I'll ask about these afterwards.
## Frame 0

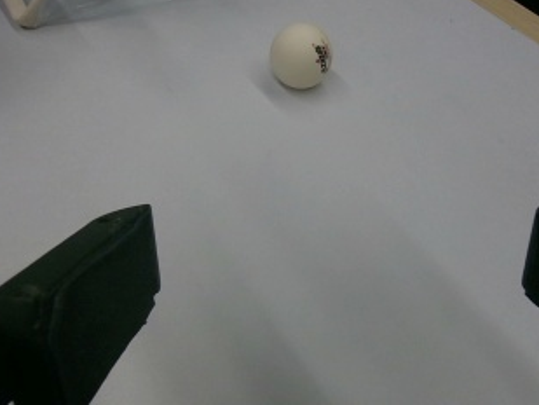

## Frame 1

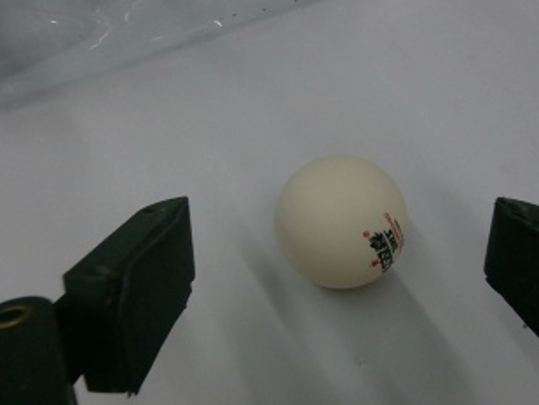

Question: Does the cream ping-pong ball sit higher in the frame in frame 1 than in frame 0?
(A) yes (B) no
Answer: B

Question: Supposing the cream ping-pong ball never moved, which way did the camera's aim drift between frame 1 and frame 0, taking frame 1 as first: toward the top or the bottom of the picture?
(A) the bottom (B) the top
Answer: A

